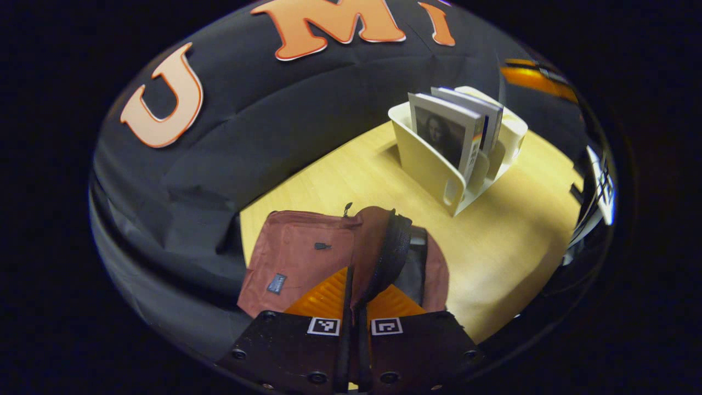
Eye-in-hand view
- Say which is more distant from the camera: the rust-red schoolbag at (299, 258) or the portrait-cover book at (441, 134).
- The rust-red schoolbag.
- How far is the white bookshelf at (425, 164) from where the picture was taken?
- 13.1 in.
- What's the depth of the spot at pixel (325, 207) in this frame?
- 18.1 in.
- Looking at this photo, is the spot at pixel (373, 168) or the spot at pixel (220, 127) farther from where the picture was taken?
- The spot at pixel (373, 168).
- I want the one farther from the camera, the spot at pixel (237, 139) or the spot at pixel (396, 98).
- The spot at pixel (396, 98).
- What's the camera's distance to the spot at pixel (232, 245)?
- 20.9 in.
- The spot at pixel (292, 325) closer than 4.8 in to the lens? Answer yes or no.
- Yes.
